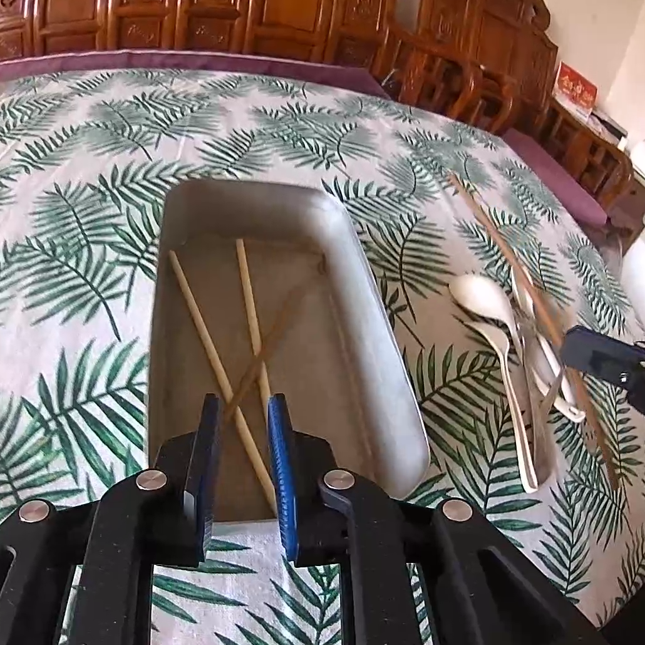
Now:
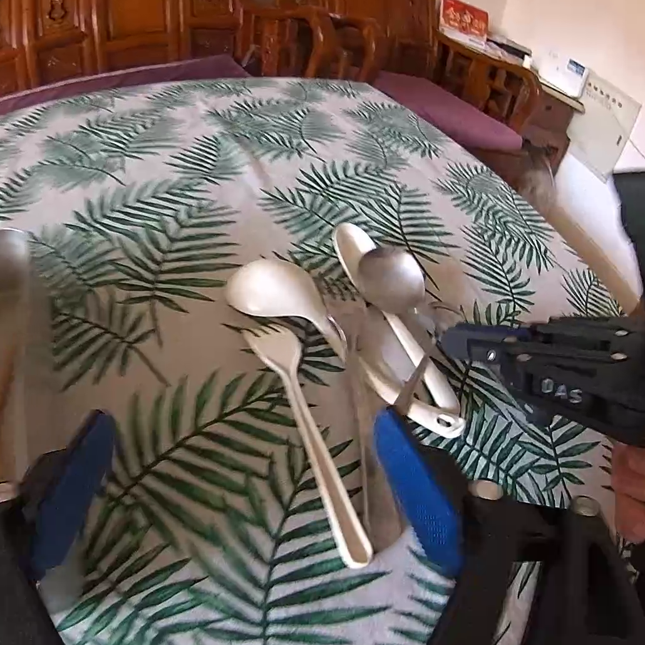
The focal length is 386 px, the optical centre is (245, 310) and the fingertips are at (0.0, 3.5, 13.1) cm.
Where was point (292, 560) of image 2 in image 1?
[498, 482]
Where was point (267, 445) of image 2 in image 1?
[484, 402]
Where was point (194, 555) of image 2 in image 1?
[447, 471]
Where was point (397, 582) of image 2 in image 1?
[544, 509]
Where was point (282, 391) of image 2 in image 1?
[490, 369]
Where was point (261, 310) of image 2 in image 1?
[481, 310]
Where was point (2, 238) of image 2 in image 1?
[307, 195]
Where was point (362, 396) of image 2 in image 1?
[531, 385]
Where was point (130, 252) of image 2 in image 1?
[376, 239]
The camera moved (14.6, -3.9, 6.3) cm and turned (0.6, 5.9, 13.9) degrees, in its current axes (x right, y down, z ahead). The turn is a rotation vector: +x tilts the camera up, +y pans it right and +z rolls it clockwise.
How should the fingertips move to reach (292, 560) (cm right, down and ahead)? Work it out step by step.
Same point in image 1: (498, 482)
Lens distortion: too large to triangulate
Depth by eye ≈ 14.6 cm
Right of the camera ≈ 2.1 cm
Down from the camera ≈ 11.2 cm
Offset = (right, down, depth) - fingertips = (2.1, 11.2, 14.6) - (0.0, 3.5, 13.1) = (2.1, 7.7, 1.5) cm
Between the fingers? no
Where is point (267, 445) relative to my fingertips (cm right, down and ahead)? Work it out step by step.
Same point in image 1: (484, 402)
Lens distortion: too large to triangulate
Depth by eye ≈ 18.4 cm
Right of the camera ≈ 1.1 cm
Down from the camera ≈ 6.7 cm
Offset = (right, down, depth) - fingertips = (1.1, 6.7, 18.4) - (0.0, 3.5, 13.1) = (1.1, 3.2, 5.3) cm
Between the fingers? no
